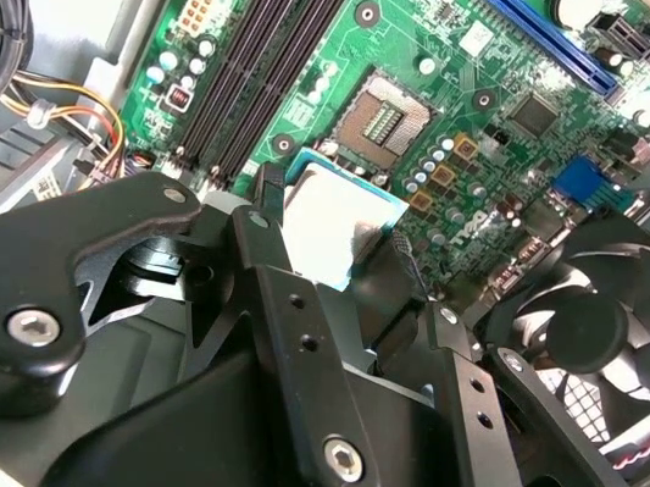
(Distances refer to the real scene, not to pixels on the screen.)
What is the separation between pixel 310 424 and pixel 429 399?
4.1 centimetres

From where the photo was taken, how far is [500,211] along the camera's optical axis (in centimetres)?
28.4

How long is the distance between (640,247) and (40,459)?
9.03 inches

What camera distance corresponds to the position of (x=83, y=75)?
24.2 cm

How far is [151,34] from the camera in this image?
22.8 centimetres

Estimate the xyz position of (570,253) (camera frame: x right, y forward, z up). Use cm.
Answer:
(12.0, 24.1, -0.5)

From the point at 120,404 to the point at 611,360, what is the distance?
24.1 cm

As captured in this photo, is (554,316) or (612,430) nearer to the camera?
(612,430)

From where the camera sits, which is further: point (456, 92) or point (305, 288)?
point (456, 92)

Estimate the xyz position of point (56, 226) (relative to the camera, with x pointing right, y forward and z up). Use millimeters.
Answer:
(-45, 78, 3)

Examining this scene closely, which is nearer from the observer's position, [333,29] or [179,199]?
[179,199]

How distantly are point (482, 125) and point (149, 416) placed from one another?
0.24 metres

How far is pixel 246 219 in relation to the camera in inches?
4.33

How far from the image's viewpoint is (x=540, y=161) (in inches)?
10.78

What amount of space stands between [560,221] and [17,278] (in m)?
0.26

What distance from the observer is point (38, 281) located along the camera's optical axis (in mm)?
67

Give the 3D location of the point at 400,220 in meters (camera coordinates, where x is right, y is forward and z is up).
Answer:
(0.044, 0.287, 0.014)

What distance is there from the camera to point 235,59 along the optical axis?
22.7cm

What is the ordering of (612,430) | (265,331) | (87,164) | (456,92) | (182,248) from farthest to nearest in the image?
(456,92)
(87,164)
(612,430)
(182,248)
(265,331)

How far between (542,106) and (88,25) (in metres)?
0.23

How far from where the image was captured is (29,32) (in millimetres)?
221

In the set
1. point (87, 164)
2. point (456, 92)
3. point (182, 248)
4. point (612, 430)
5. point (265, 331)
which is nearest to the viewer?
point (265, 331)

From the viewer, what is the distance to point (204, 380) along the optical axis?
0.07 meters
